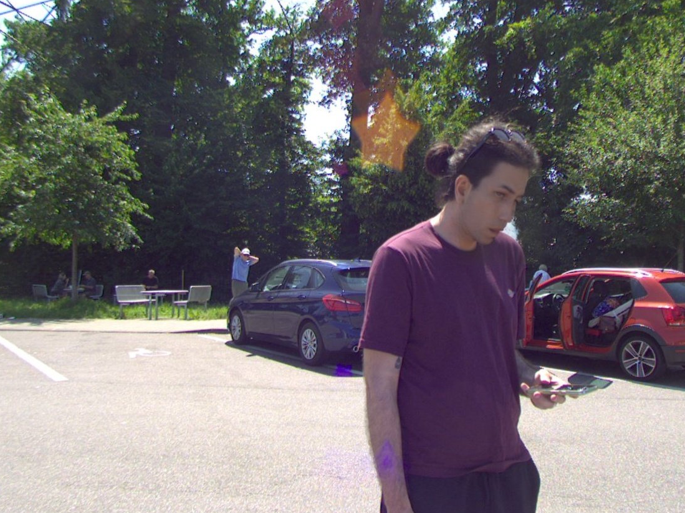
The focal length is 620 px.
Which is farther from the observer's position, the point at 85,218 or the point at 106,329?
the point at 85,218

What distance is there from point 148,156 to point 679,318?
2335 cm

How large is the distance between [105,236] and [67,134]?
3.14 meters

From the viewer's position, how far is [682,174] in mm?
16787

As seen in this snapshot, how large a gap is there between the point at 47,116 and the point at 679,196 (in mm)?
18397

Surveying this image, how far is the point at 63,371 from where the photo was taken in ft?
28.0

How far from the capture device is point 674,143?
1570 centimetres

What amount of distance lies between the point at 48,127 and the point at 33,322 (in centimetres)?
593

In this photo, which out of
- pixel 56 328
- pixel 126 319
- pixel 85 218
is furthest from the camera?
pixel 85 218

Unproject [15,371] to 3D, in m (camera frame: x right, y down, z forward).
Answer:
(-4.45, 1.51, 8.38)

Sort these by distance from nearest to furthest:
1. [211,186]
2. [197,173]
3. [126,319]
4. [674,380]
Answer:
[674,380] < [126,319] < [197,173] < [211,186]

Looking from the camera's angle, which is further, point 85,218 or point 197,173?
point 197,173

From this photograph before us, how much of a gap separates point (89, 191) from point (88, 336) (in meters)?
6.73

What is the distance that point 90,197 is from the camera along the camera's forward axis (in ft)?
57.3

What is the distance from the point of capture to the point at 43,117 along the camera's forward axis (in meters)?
17.8

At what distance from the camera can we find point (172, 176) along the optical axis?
26627 mm

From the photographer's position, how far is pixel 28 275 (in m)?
30.3

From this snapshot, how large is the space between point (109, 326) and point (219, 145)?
17.8 m

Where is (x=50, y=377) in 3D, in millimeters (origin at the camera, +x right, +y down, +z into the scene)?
(-3774, 1505, 7936)

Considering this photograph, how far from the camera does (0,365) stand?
8937 millimetres

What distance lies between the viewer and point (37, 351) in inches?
407

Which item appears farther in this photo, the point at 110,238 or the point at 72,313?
the point at 110,238

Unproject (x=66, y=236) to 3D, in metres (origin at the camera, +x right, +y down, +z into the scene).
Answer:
(-7.83, -0.53, 17.47)
